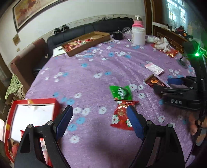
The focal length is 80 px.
Prompt: How far off is the red flowered packet located at (121, 116) from the green packet located at (121, 92)?
A: 53 mm
B: 31 mm
C: 18 mm
Response: A

Prompt: How far are pixel (165, 94) and the red box located at (32, 102) from each other?
A: 733 mm
B: 3222 mm
C: 350 mm
D: 1537 mm
Response: C

Prompt: How far does the camera sit from the green packet located at (121, 92)?
A: 255 mm
B: 378 mm
C: 173 mm
D: 558 mm
Response: C

Prompt: I'd like to know which is nearer the camera: the red flowered packet located at (121, 116) or the red box located at (32, 102).
A: the red flowered packet
B: the red box
Response: A

Prompt: depth of pixel (34, 105)
A: 54 mm
B: 197 mm
C: 28 mm
D: 103 mm
Response: B

Prompt: How far back from the lens is pixel (75, 91)?
A: 226 mm
B: 26 mm
C: 54 mm
D: 110 mm
Response: A

Prompt: What distance separates pixel (165, 94) from the camera?
A: 209 mm
B: 105 mm
C: 52 mm
Response: B

Prompt: Distance of pixel (113, 18) from the lens?
A: 659 mm
B: 1162 mm
Response: B

